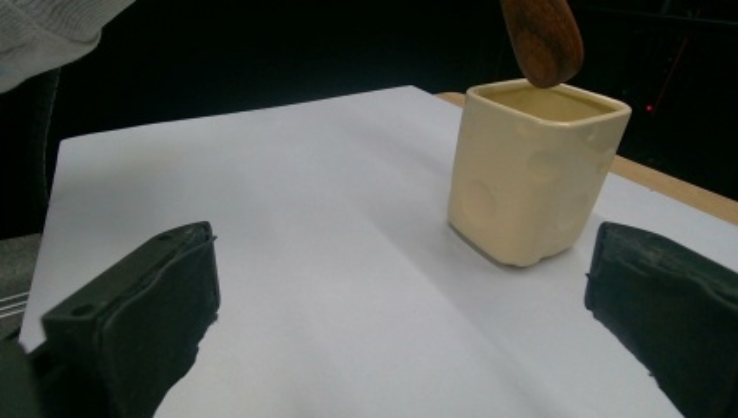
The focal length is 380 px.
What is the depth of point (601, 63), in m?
1.404
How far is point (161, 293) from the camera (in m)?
0.067
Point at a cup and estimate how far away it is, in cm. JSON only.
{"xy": [538, 134], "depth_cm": 20.9}
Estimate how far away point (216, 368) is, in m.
0.199
